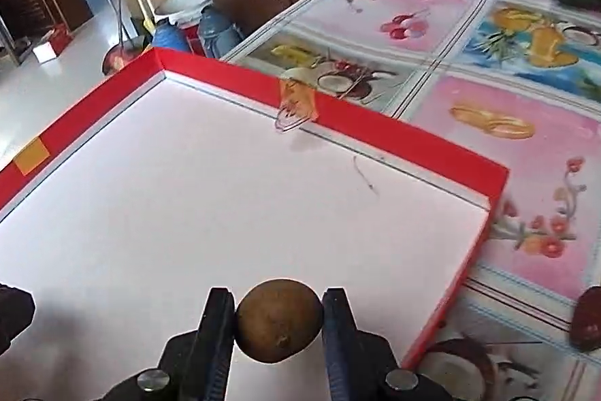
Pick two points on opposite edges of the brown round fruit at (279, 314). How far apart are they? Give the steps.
Physical size ≈ 2.3 cm
Edge pixels: (276, 361), (282, 279)
Size in the image = √((282 - 276)² + (361 - 279)²) = 82 px
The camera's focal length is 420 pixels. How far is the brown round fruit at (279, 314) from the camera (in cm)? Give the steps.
Distance = focal length × physical size / size in the image = 420 × 2.3 / 82 = 11.8 cm
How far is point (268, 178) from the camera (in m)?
0.22
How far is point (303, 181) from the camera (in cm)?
21.8
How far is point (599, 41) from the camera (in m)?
0.25
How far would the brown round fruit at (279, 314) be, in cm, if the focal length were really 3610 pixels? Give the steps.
Distance = focal length × physical size / size in the image = 3610 × 2.3 / 82 = 101.3 cm
